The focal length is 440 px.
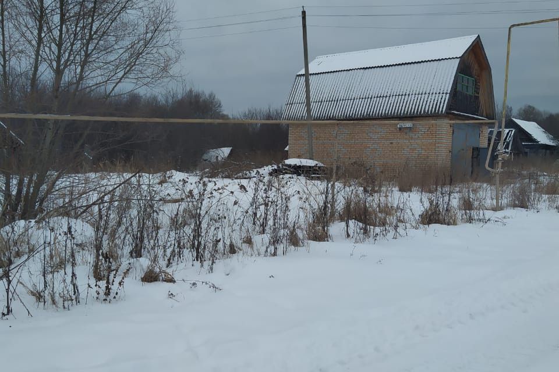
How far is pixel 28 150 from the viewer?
5953mm

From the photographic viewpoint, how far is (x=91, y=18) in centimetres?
670

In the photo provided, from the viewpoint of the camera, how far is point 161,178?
6500 mm

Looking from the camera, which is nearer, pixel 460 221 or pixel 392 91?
pixel 460 221

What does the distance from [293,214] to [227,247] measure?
213 cm

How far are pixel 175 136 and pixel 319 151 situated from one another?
31.8 ft

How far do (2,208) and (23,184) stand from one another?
1.25 metres

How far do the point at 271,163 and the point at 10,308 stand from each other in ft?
28.4

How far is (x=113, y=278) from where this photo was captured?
3750mm

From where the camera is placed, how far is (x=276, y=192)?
20.9 ft

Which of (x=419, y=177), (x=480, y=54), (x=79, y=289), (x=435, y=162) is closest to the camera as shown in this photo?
(x=79, y=289)

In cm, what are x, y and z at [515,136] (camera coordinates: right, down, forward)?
(2178, -455, 4062)

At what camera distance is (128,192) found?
225 inches

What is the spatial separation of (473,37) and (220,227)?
673 inches

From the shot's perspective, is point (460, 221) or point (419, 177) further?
point (419, 177)

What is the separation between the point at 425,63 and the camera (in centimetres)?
1828

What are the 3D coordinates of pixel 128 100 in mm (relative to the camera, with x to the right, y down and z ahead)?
(-2768, -1569, 8078)

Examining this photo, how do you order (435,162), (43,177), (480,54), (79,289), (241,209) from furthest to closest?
(480,54), (435,162), (241,209), (43,177), (79,289)

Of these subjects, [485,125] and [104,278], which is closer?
[104,278]

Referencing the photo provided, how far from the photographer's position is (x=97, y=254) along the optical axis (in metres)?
4.17

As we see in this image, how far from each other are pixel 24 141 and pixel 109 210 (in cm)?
210

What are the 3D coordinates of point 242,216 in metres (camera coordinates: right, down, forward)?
(-0.55, 0.45, 6.52)

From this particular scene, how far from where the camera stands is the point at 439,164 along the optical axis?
1714 centimetres
